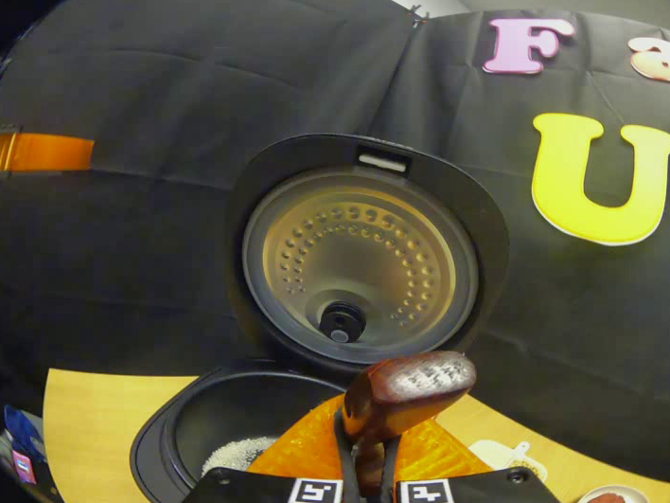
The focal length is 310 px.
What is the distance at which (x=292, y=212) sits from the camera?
0.230m

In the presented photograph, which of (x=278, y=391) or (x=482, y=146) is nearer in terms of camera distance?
(x=278, y=391)

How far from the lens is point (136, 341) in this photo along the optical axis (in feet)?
2.327

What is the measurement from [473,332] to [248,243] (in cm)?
20.2

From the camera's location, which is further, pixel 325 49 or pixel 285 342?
pixel 325 49

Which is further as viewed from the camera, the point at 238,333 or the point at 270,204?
the point at 238,333

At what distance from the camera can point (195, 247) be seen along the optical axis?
30.22 inches

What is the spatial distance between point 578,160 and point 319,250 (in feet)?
2.043

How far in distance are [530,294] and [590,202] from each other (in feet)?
0.856

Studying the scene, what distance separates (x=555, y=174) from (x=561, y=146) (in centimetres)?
8.8

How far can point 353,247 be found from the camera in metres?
0.231

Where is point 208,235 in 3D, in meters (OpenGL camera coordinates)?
(-0.346, 0.052, -0.780)

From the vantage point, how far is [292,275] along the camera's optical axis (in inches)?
10.15

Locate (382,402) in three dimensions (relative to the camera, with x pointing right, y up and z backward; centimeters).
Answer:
(1.1, -4.3, -6.7)

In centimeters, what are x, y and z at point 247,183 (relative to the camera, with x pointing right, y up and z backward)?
(-6.6, 5.8, -21.7)

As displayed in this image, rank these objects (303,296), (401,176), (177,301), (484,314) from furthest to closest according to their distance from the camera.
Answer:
(177,301), (303,296), (484,314), (401,176)

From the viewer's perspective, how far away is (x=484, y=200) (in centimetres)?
17.0

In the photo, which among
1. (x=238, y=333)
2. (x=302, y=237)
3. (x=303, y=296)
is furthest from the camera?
(x=238, y=333)

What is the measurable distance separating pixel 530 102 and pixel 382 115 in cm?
50.3

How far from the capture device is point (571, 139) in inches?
19.16

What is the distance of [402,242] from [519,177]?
552 millimetres

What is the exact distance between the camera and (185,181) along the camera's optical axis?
71.9 centimetres

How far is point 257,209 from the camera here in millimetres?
231
